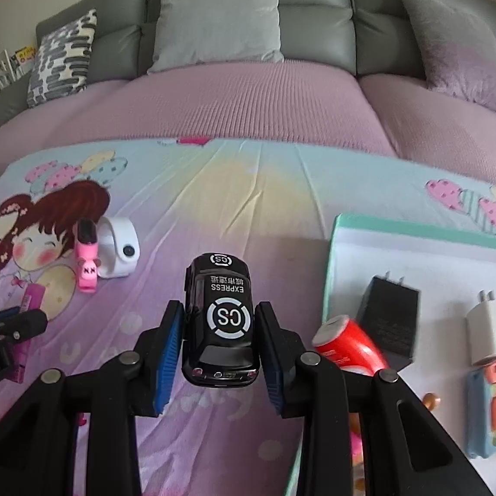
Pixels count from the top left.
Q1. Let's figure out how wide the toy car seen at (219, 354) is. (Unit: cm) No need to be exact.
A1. 3 centimeters

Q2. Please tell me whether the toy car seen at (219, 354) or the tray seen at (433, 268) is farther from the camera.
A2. the tray

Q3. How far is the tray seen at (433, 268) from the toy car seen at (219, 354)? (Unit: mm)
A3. 190 millimeters

